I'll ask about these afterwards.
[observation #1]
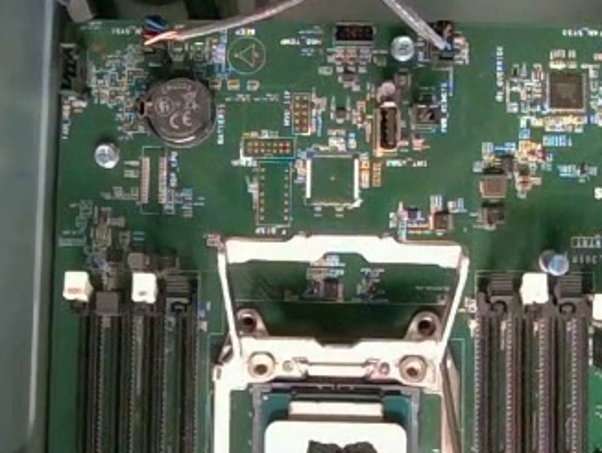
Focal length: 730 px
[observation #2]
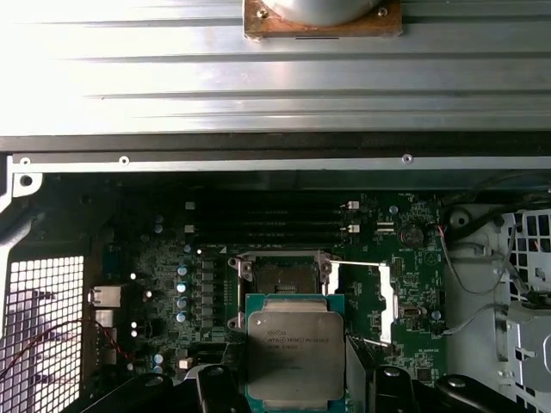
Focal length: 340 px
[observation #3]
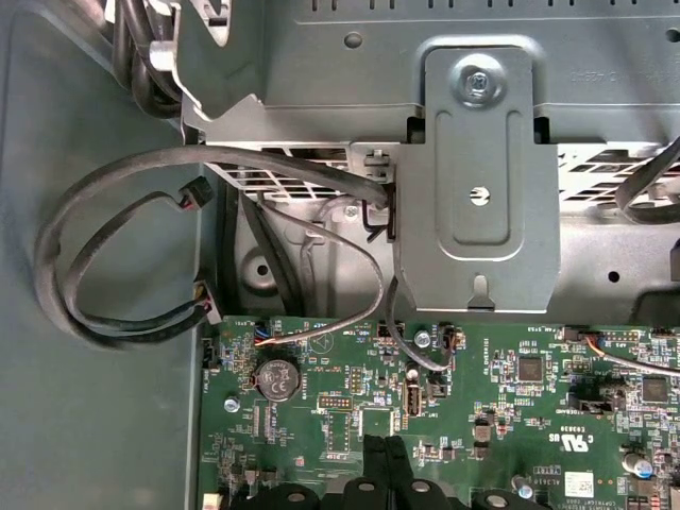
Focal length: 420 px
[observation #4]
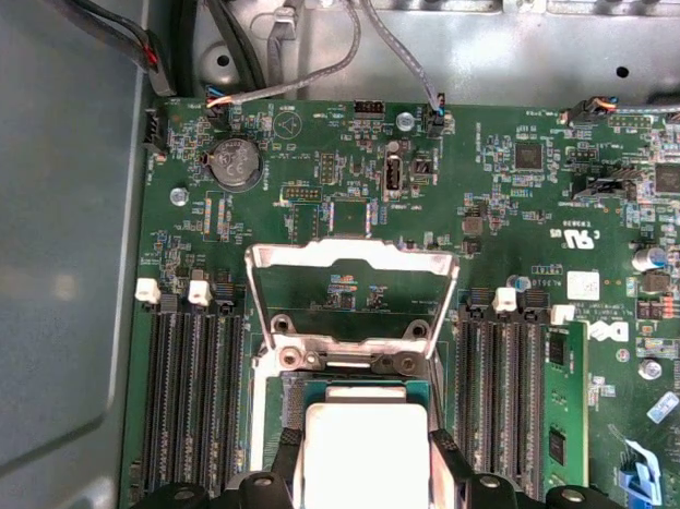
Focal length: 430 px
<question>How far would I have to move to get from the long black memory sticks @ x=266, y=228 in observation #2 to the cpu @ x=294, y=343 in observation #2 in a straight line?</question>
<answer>Approximately 16.7cm.</answer>
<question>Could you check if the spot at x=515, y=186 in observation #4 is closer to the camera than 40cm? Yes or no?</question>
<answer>yes</answer>
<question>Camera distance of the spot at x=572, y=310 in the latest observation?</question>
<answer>I'd say 15.4cm.</answer>
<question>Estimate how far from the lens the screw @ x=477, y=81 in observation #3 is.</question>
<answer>Looks like 12.9cm.</answer>
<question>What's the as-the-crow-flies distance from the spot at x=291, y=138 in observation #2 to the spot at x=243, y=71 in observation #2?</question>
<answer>Looks like 21.2cm.</answer>
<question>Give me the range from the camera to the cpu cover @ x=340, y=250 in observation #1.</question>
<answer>22.9cm from the camera.</answer>
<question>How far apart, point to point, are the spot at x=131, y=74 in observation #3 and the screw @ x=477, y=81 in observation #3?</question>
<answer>About 11.0cm apart.</answer>
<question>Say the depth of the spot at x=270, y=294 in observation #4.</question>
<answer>17.8cm.</answer>
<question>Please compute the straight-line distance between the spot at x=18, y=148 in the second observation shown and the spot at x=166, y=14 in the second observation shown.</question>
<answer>My estimate is 25.2cm.</answer>
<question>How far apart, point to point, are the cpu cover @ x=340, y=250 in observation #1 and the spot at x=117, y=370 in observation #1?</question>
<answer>Straight line: 7.8cm.</answer>
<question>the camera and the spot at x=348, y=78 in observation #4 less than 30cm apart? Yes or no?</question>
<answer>yes</answer>
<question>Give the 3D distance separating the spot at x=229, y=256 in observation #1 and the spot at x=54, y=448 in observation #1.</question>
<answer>Roughly 8.2cm.</answer>
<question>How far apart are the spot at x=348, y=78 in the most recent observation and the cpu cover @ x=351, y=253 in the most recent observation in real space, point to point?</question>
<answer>Best guess: 8.5cm.</answer>
